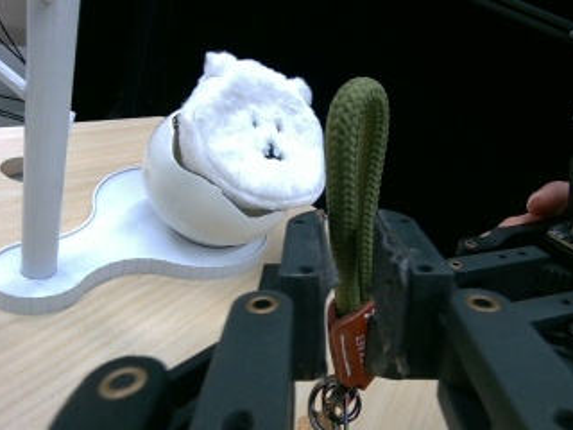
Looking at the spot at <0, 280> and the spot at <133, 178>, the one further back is the spot at <133, 178>.
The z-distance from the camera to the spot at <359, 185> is 9.3 centimeters.
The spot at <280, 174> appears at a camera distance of 32.8 centimeters.
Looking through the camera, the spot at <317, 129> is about 37.4 centimeters away.
